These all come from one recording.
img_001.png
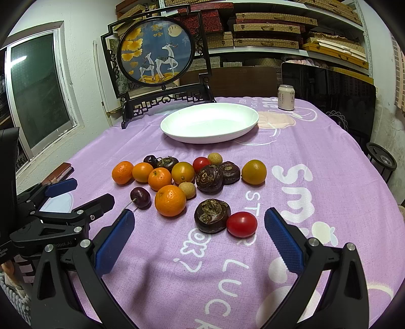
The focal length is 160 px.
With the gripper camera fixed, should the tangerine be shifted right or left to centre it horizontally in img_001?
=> right
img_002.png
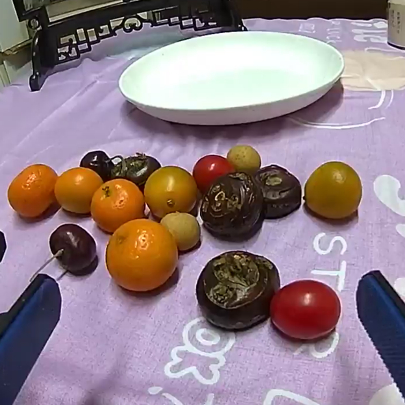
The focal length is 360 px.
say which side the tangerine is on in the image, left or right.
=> left
